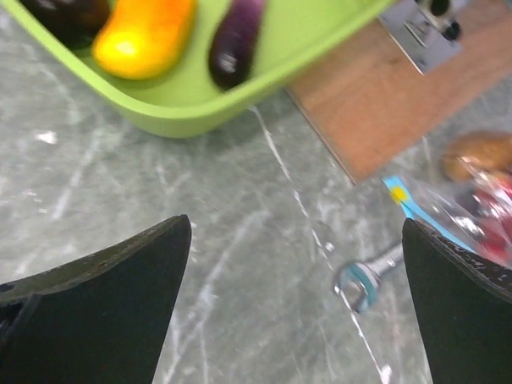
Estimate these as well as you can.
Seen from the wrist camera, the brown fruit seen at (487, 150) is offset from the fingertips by 0.19 m right.
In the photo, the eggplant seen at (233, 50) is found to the left of the gripper.
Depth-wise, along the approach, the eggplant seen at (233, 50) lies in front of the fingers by 0.21 m.
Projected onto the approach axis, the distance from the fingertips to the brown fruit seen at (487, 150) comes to 0.19 m.
